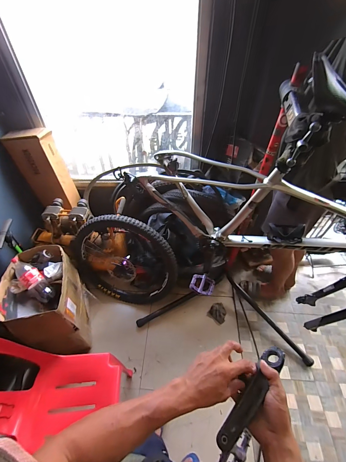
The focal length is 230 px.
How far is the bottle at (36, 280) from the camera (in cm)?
121.5
